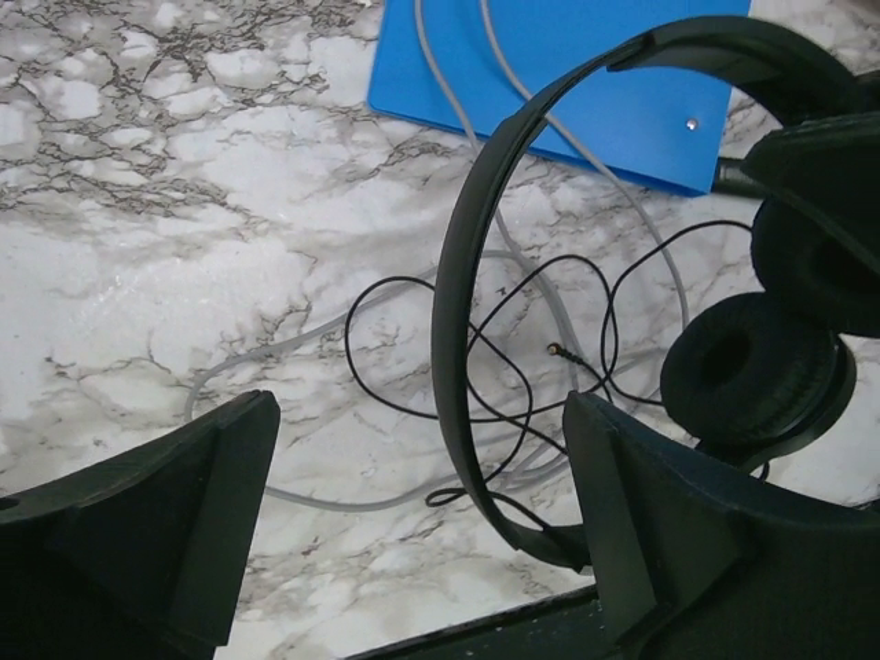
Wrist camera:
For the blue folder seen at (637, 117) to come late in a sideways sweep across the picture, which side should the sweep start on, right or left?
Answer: left
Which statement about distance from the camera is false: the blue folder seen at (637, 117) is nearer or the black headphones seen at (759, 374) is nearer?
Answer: the blue folder is nearer
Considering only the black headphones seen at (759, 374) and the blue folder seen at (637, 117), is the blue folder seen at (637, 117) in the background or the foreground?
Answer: the background
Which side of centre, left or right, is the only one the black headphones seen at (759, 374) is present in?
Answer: right
